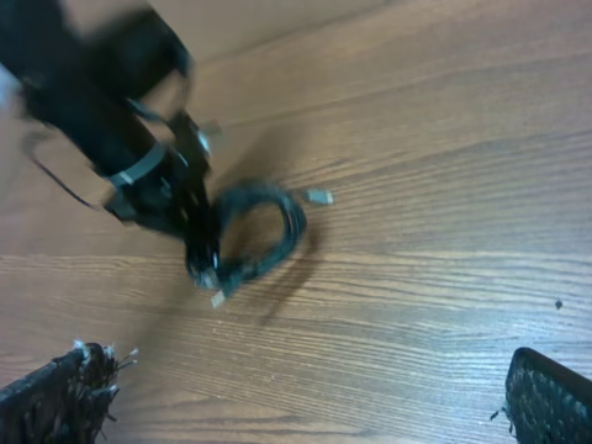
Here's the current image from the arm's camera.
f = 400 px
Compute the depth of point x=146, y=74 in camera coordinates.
around 343mm
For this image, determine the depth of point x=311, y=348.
around 401mm
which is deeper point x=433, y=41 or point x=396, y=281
point x=433, y=41
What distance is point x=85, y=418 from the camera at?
around 84mm
